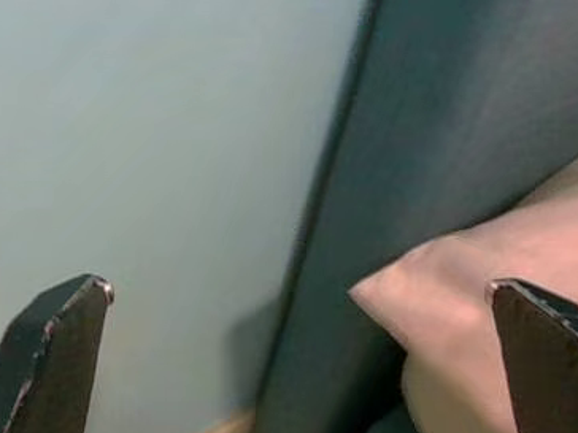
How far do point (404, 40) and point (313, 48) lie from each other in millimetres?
60

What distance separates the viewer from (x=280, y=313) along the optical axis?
655 mm

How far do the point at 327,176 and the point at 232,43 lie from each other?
0.570ft

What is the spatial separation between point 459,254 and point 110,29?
257mm

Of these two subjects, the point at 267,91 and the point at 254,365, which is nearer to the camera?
the point at 267,91

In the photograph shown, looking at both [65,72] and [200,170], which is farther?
[200,170]

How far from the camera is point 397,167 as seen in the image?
43.5 centimetres

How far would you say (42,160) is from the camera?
34.1cm

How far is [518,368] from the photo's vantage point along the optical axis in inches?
4.15

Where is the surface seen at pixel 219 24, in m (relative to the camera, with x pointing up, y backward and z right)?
(0.107, -0.361, -0.038)

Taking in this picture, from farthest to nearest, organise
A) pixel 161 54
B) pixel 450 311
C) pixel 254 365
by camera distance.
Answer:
pixel 254 365 → pixel 450 311 → pixel 161 54

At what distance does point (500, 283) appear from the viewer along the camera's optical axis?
0.390ft

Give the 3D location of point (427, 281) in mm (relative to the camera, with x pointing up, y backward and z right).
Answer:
(-43, -436, 92)

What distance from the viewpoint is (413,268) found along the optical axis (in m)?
0.446

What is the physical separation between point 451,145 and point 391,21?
8.4 centimetres

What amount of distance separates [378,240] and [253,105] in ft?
0.448

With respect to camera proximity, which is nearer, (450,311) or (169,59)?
(169,59)

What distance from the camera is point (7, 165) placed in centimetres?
32.8

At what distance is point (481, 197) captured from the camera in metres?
0.457

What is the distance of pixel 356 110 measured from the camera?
17.57 inches

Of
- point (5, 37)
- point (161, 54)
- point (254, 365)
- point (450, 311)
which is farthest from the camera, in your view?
point (254, 365)

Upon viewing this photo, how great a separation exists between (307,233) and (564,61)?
250mm

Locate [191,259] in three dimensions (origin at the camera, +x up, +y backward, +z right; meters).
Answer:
(-0.033, -0.489, -0.074)
